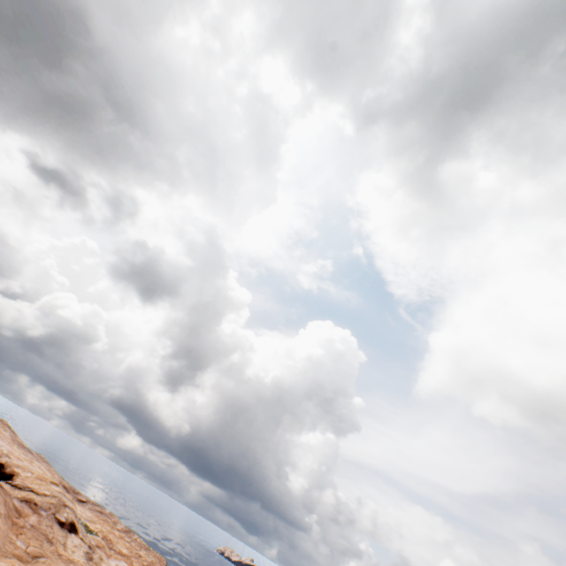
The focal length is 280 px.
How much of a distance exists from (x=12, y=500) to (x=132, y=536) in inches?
1265

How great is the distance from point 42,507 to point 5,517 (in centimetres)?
450

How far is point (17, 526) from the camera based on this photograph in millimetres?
23703

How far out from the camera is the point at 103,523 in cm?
4481

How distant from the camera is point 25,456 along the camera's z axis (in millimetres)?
41188

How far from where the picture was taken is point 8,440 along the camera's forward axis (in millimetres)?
41375

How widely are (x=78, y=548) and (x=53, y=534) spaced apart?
3.01 metres

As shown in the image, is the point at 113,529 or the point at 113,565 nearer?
the point at 113,565

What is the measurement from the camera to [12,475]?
29.5 m

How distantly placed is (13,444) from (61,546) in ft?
83.4

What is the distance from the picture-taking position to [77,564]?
2491cm

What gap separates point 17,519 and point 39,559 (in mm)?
4021

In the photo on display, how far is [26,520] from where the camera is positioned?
24.7 meters

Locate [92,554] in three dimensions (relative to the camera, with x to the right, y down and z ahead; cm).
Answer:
(-1912, 2719, 2839)

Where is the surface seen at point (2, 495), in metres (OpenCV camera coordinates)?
(-23.32, 17.66, 23.50)

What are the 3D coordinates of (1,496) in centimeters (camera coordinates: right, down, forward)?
(-2323, 1762, 2334)

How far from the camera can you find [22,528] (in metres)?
24.0

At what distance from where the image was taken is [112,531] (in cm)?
4450

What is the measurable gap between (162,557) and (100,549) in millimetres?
14186
